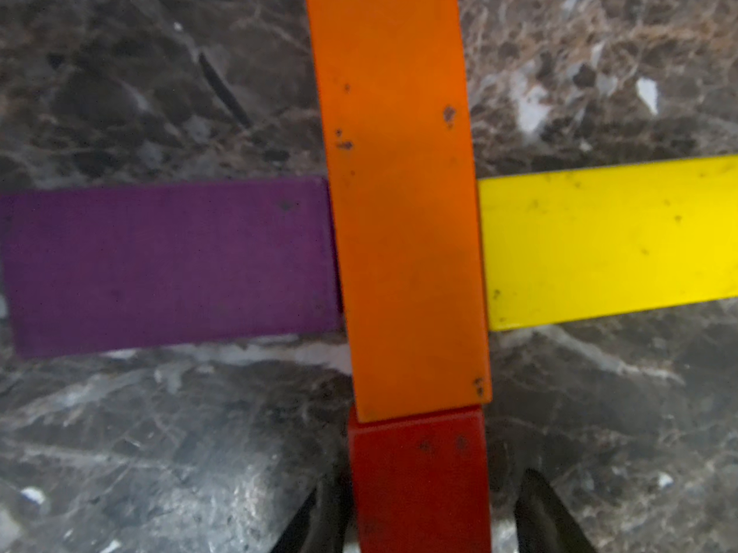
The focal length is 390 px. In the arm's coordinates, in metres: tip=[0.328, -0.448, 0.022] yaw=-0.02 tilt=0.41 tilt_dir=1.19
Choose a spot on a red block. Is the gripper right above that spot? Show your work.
Red block: at (420, 531)
Where the gripper would land: (424, 487)
Error right in the image: about -0.002 m
Error up in the image: about -0.001 m
Image right, in the arm's axes = (cos(yaw), sin(yaw)) = (cos(-0.02), sin(-0.02)) = (1.000, -0.020)
Image up, in the arm's axes = (-sin(yaw), cos(yaw)) = (0.020, 1.000)
Move = error right * image right + error up * image up = -0.002 * (1.000, -0.020) + (-0.001) * (0.020, 1.000) = (-0.002, -0.001) m
Goal = tip + move = (0.328, -0.448) + (-0.002, -0.001) = (0.326, -0.449) m
Distance to move = sqrt((-0.002)^2 + (-0.001)^2) = 0.002 m
Lined up (within 0.02 m)? 0.002 < 0.02, so yes
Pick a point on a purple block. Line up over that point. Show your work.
Purple block: at (164, 266)
Where the gripper would land: (424, 487)
Error right in the image: about -0.050 m
Error up in the image: about 0.053 m
Image right, in the arm's axes = (cos(yaw), sin(yaw)) = (cos(-0.02), sin(-0.02)) = (1.000, -0.020)
Image up, in the arm's axes = (-sin(yaw), cos(yaw)) = (0.020, 1.000)
Move = error right * image right + error up * image up = -0.050 * (1.000, -0.020) + 0.053 * (0.020, 1.000) = (-0.049, 0.054) m
Goal = tip + move = (0.328, -0.448) + (-0.049, 0.054) = (0.279, -0.394) m
Distance to move = sqrt((-0.049)^2 + 0.054^2) = 0.073 m
Lined up before moving (within 0.02 m)? 0.073 >= 0.02, so no
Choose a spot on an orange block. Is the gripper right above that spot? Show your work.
Orange block: at (394, 170)
Where the gripper would land: (424, 487)
Error right in the image: about -0.007 m
Error up in the image: about 0.070 m
Image right, in the arm's axes = (cos(yaw), sin(yaw)) = (cos(-0.02), sin(-0.02)) = (1.000, -0.020)
Image up, in the arm's axes = (-sin(yaw), cos(yaw)) = (0.020, 1.000)
Move = error right * image right + error up * image up = -0.007 * (1.000, -0.020) + 0.070 * (0.020, 1.000) = (-0.006, 0.070) m
Goal = tip + move = (0.328, -0.448) + (-0.006, 0.070) = (0.322, -0.378) m
Distance to move = sqrt((-0.006)^2 + 0.070^2) = 0.070 m
Lined up (within 0.02 m)? 0.070 >= 0.02, so no
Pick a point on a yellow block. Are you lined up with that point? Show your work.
Yellow block: at (613, 243)
Where the gripper would land: (424, 487)
Error right in the image: about 0.039 m
Error up in the image: about 0.056 m
Image right, in the arm's axes = (cos(yaw), sin(yaw)) = (cos(-0.02), sin(-0.02)) = (1.000, -0.020)
Image up, in the arm's axes = (-sin(yaw), cos(yaw)) = (0.020, 1.000)
Move = error right * image right + error up * image up = 0.039 * (1.000, -0.020) + 0.056 * (0.020, 1.000) = (0.040, 0.055) m
Goal = tip + move = (0.328, -0.448) + (0.040, 0.055) = (0.368, -0.393) m
Distance to move = sqrt(0.040^2 + 0.055^2) = 0.068 m
Lined up (within 0.02 m)? 0.068 >= 0.02, so no
